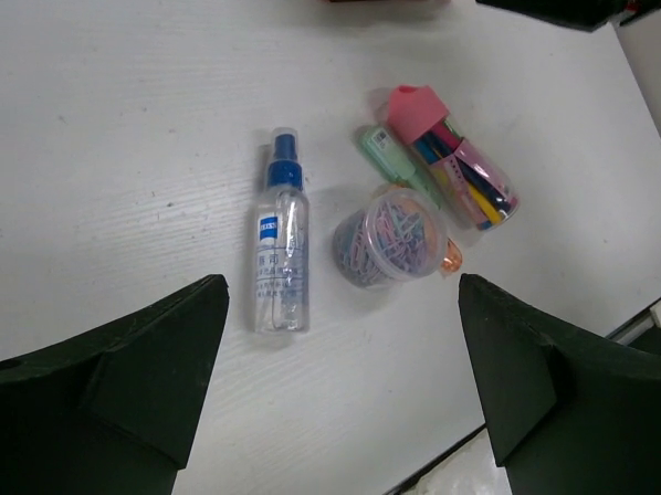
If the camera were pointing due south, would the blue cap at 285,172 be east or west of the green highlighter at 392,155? East.
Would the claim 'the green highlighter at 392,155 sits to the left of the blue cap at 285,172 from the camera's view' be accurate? No.
